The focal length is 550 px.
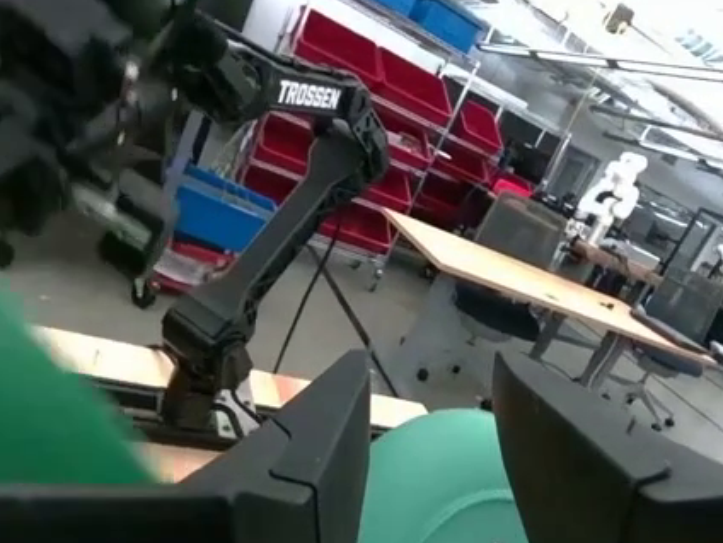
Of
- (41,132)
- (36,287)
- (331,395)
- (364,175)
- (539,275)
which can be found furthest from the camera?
(539,275)

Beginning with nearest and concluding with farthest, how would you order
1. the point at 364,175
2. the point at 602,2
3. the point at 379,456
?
the point at 379,456
the point at 364,175
the point at 602,2

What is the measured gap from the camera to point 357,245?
3.826m

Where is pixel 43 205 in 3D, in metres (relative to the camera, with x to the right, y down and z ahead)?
(-0.159, -0.033, 0.280)

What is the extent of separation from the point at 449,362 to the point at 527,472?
3207 mm

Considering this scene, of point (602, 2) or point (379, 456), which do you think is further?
point (602, 2)

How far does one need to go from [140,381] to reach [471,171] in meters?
3.826

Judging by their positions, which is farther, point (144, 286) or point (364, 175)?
point (144, 286)

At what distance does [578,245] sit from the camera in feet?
10.792

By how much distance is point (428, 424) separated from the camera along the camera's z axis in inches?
12.88

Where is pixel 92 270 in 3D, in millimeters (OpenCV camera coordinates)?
(-1189, -3, 2478)

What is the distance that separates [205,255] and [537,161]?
3.159m

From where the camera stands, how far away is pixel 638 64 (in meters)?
4.770

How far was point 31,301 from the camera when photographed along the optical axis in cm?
207.1

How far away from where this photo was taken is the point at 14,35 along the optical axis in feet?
0.864

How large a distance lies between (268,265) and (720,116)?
5.542m

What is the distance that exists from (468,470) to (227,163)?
3.146m

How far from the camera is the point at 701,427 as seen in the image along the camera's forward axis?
3844mm

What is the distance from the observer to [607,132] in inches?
201.82

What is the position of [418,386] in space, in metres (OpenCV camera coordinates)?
(0.298, 0.594, 2.832)

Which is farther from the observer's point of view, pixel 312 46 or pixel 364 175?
pixel 312 46

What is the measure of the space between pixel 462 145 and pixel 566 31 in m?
1.739

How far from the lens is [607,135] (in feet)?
16.754
